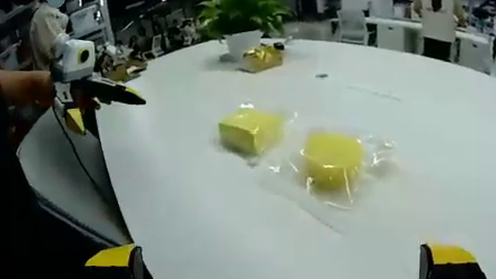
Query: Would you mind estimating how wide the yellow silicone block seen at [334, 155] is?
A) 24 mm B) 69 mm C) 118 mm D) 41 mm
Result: B) 69 mm
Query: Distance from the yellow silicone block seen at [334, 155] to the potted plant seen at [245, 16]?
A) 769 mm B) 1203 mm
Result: A) 769 mm
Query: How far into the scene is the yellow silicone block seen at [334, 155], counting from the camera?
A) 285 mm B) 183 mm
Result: A) 285 mm
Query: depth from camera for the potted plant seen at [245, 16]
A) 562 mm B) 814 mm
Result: B) 814 mm
